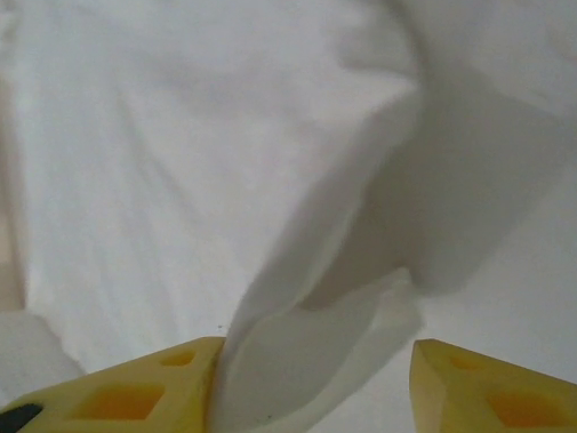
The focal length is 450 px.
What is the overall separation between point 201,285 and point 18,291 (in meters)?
0.559

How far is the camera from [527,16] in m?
0.168

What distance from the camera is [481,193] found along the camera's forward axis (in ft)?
0.663

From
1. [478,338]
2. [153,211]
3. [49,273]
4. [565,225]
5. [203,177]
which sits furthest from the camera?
[49,273]

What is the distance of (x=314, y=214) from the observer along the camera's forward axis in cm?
25.7

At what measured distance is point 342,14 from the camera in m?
0.222

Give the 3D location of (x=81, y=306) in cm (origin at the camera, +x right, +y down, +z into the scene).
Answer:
(-26.8, 11.7, 60.2)

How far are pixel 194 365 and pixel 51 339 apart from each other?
0.713 metres

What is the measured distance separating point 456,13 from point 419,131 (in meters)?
0.055

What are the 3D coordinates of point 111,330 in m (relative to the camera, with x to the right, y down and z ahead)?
(-0.212, 0.137, 0.555)

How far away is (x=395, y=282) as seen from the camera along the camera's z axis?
0.235 meters

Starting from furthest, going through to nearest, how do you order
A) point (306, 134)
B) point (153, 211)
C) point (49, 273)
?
point (49, 273)
point (153, 211)
point (306, 134)

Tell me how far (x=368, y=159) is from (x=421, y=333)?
0.101 m

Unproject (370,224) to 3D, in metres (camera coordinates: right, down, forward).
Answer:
(0.046, 0.004, 0.249)

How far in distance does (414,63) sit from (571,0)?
0.067m

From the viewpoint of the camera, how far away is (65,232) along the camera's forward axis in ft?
1.849

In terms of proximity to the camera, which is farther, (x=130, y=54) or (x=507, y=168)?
(x=130, y=54)

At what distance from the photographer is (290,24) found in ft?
0.805

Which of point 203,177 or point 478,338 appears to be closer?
point 478,338

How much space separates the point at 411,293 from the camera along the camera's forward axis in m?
0.242

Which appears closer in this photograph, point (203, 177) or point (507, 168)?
point (507, 168)

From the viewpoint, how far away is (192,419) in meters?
0.072

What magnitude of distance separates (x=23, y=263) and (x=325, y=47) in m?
0.673
